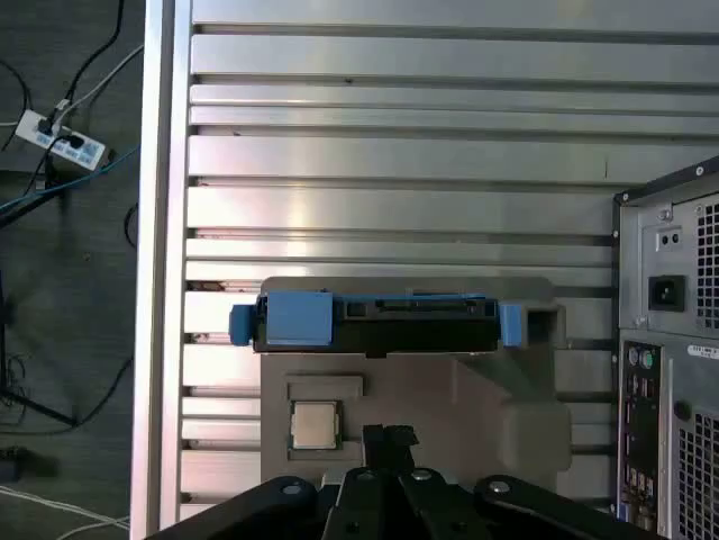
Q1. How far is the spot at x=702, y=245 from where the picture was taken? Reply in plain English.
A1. 27.2 centimeters from the camera.

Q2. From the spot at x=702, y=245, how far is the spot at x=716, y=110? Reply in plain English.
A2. I'd say 14.9 centimeters.

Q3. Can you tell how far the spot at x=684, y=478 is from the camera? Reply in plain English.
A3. It's 26.4 centimeters away.

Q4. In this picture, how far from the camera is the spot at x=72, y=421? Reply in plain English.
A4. The spot at x=72, y=421 sits about 116.3 centimeters away.

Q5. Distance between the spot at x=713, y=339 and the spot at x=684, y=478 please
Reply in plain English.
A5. Roughly 8.6 centimeters.

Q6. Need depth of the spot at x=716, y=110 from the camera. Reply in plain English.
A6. Its depth is about 34.6 centimeters.

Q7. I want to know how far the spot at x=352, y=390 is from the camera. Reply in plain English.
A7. I'd say 32.1 centimeters.

